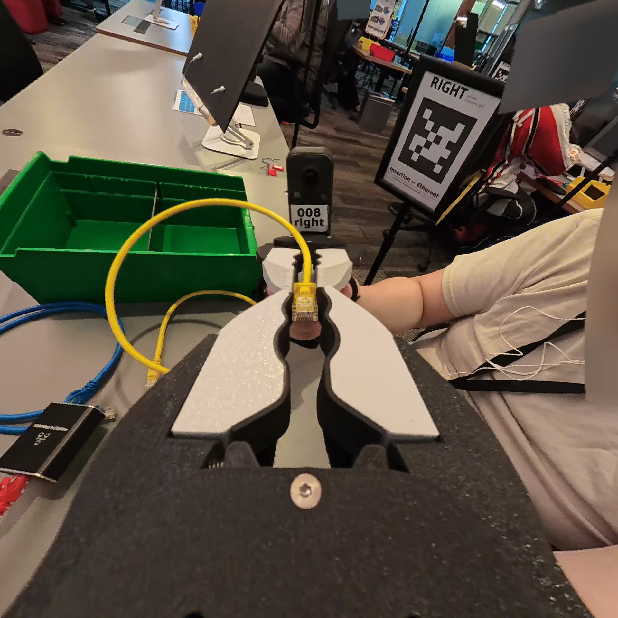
In this image, the depth of the black switch located at column 50, row 438 is roughly 8.7 inches.
Measured from the camera, the closer of pixel column 133, row 14 and pixel column 474, row 580 is pixel column 474, row 580.
With pixel column 145, row 440 set to zero depth, pixel column 273, row 92 sits at 64.6 inches.
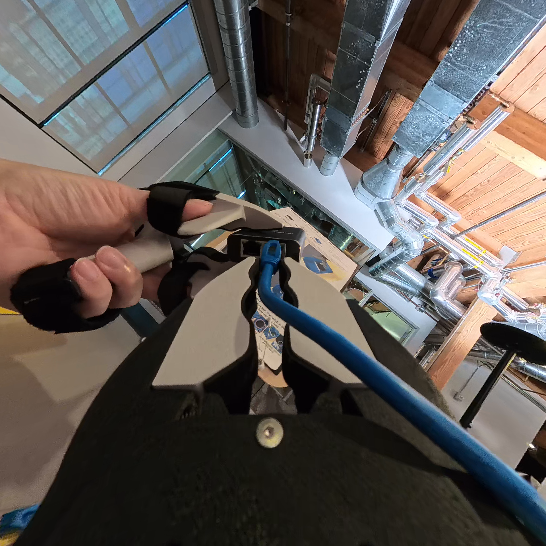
In this image, the depth of pixel column 395, row 241 is roughly 134.9 inches.
Measured from the camera, the closer of pixel column 204, row 70 and pixel column 72, row 291 is pixel column 72, row 291.
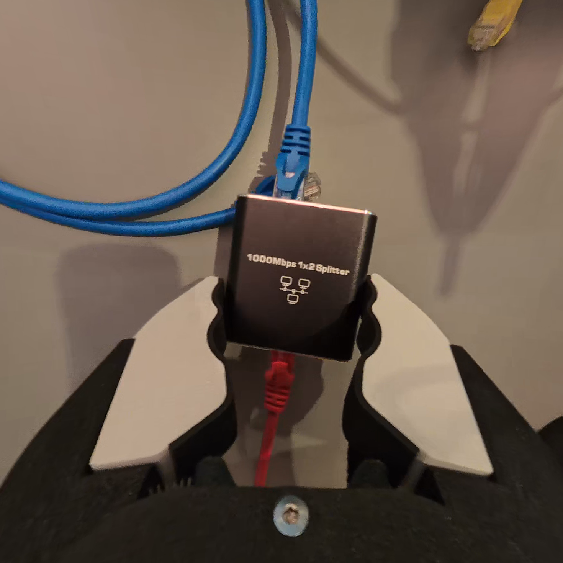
In this image, the depth of the black switch located at column 297, row 281 is roughly 4.5 inches.
Measured from the camera, the closer of the loose yellow plug located at column 495, row 16 and the grey table located at column 87, row 70 is the grey table.
